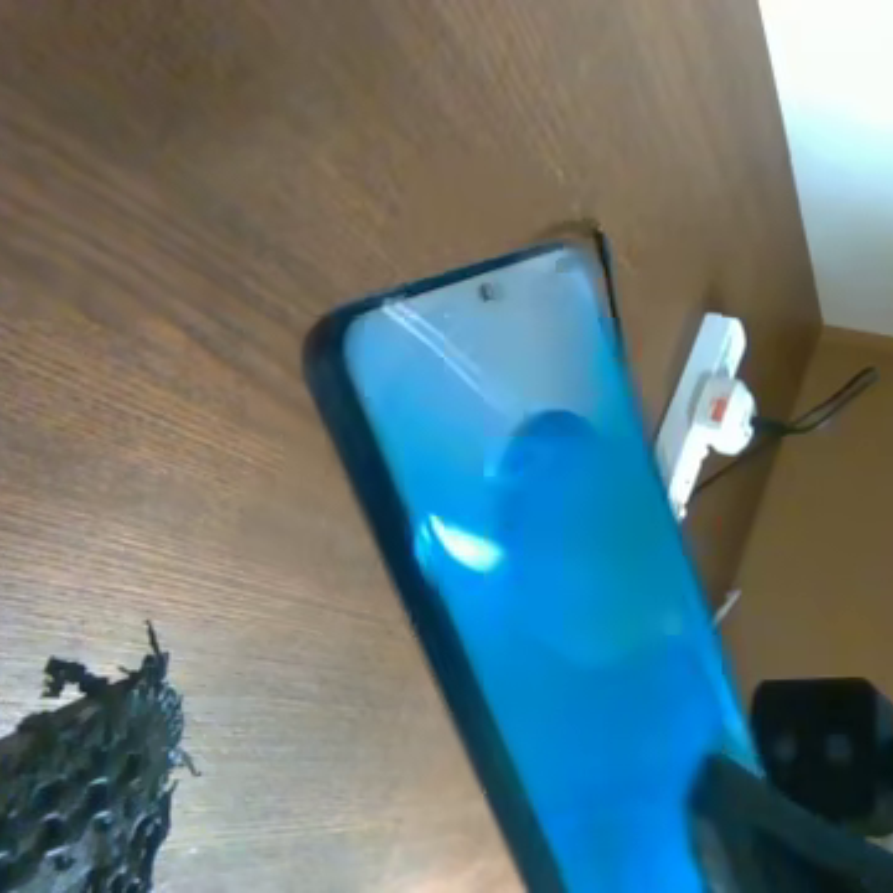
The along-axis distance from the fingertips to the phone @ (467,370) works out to 2 in.
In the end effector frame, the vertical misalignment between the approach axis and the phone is 1 in up.
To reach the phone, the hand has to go left.
